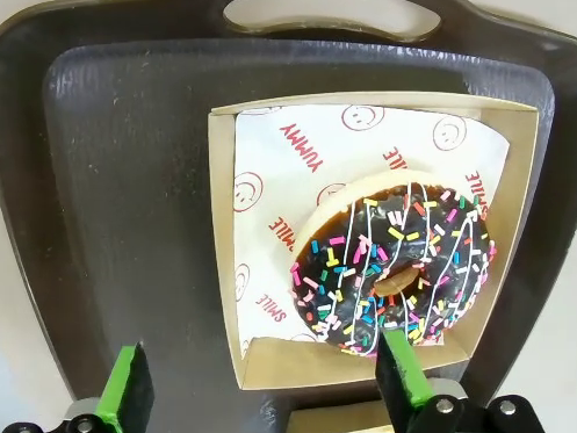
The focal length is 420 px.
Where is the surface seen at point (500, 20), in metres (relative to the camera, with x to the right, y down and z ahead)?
(0.086, -0.077, 0.140)

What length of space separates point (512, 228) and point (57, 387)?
30.9 cm

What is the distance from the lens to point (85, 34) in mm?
143

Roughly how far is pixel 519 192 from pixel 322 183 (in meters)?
0.093

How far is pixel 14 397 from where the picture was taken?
153.1 centimetres

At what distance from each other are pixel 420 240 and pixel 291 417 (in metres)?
0.173

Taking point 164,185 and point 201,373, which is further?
point 201,373

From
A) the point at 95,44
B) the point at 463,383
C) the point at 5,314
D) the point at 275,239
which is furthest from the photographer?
the point at 463,383

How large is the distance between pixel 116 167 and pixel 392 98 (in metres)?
0.124

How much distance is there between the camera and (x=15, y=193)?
0.519 ft

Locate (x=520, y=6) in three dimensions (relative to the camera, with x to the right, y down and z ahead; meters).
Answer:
(0.111, -0.098, 0.160)

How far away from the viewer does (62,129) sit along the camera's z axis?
6.56 inches

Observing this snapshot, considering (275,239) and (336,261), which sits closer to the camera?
(336,261)

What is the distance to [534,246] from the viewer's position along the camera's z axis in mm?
217

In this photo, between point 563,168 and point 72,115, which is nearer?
point 72,115

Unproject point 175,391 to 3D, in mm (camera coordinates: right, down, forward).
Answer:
(-74, 118, 258)

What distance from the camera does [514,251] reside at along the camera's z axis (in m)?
0.228

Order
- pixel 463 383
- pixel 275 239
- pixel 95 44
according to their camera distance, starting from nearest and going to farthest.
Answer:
1. pixel 95 44
2. pixel 275 239
3. pixel 463 383

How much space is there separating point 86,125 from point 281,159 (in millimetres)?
88

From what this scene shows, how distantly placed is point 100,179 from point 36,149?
3.4cm

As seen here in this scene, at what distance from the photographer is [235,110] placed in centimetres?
16.5

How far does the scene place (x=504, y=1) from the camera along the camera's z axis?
0.521 feet

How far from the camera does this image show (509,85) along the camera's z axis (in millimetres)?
177
